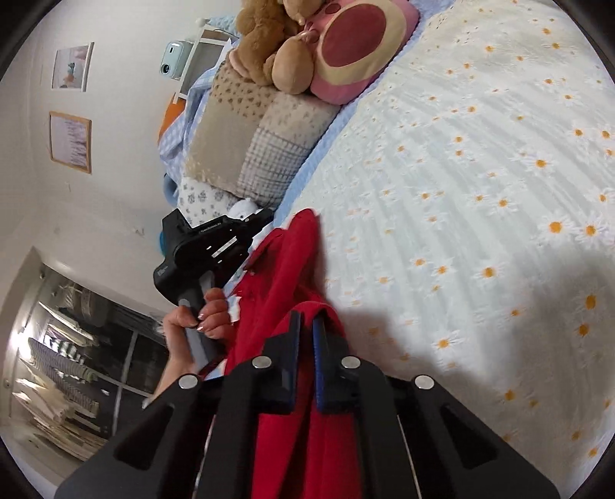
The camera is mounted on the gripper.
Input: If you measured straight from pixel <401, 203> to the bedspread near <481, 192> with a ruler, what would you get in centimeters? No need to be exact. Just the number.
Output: 7
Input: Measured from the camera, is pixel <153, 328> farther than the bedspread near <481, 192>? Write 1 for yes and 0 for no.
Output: 1
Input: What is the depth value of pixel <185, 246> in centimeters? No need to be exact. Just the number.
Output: 26
